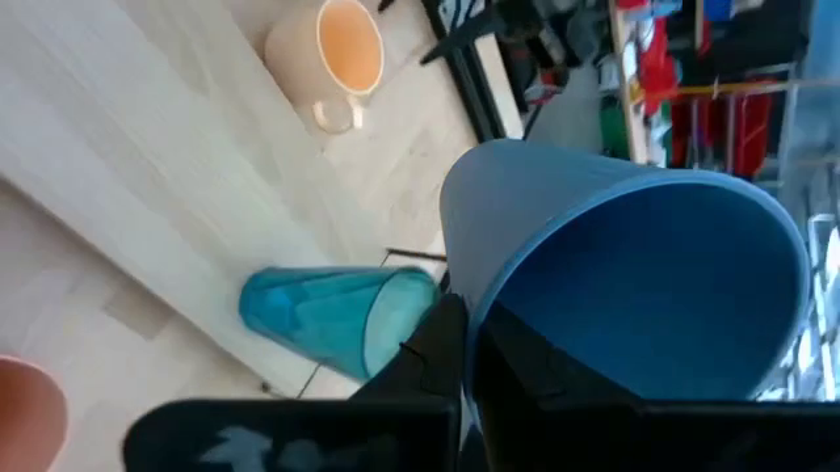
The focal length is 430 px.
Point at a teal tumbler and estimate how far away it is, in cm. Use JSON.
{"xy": [339, 312], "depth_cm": 27.8}
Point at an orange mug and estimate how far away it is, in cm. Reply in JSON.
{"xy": [33, 404], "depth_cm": 28.2}
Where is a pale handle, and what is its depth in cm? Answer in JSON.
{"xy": [357, 110], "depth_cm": 41.6}
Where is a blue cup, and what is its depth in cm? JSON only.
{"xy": [643, 260], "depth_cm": 13.9}
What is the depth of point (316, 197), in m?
0.42
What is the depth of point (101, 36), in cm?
27.3
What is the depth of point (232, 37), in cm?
34.4
